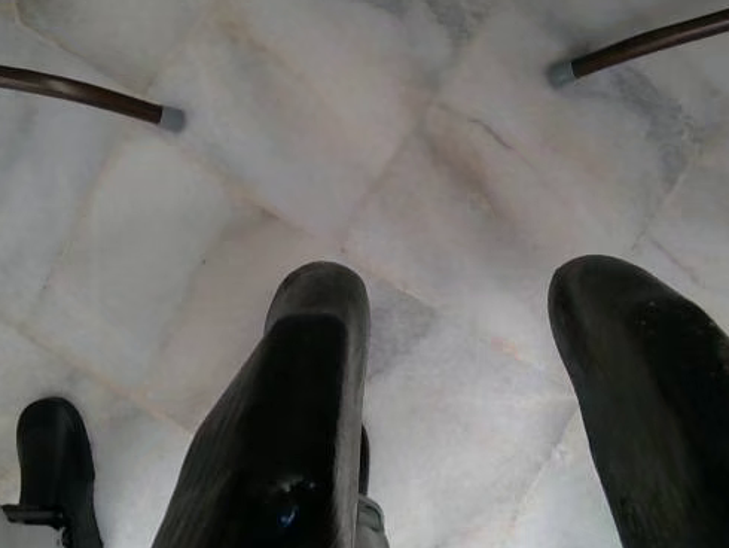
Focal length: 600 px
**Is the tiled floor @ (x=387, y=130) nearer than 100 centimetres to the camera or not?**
Yes

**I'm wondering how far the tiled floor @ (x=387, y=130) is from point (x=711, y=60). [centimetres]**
Roughly 39.0 centimetres.

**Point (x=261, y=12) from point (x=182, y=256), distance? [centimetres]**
Around 29.7 centimetres.

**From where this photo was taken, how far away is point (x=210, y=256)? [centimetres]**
Roughly 67.4 centimetres from the viewpoint.

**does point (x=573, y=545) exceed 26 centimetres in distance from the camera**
Yes

